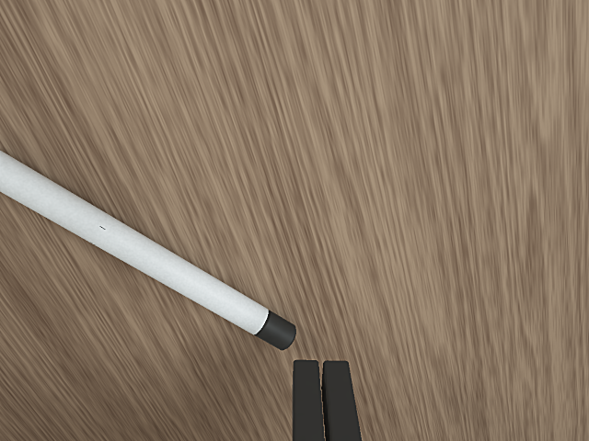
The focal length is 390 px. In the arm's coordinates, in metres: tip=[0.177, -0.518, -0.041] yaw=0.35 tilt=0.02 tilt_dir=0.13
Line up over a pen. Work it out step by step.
Pen: pixel (140, 252)
Spot straight below the gripper: (310, 285)
Offset right in the image ≈ -0.054 m
Offset up in the image ≈ 0.018 m
Image right, in the arm's axes = (cos(yaw), sin(yaw)) = (cos(0.35), sin(0.35)) = (0.939, 0.343)
Image up, in the arm's axes = (-sin(yaw), cos(yaw)) = (-0.343, 0.939)
Move = offset right × image right + offset up × image up = -0.054 × (0.939, 0.343) + 0.018 × (-0.343, 0.939) = (-0.057, -0.002) m
Target = tip + move = (0.177, -0.518) + (-0.057, -0.002) = (0.120, -0.520) m
Distance to move = √((-0.057)² + (-0.002)²) = 0.057 m
Lined up before the move (within 0.02 m)? 0.057 ≥ 0.02, so no
